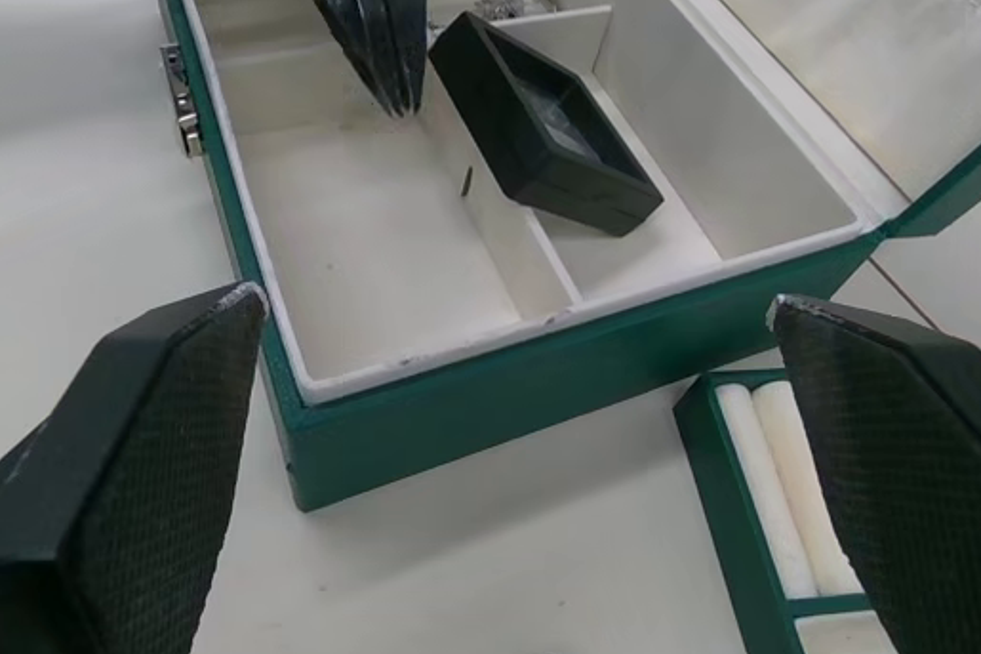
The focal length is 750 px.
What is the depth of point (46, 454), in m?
0.061
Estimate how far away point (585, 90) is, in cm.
27.7
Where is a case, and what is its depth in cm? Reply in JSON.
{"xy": [545, 140], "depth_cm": 21.8}
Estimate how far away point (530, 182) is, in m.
0.222
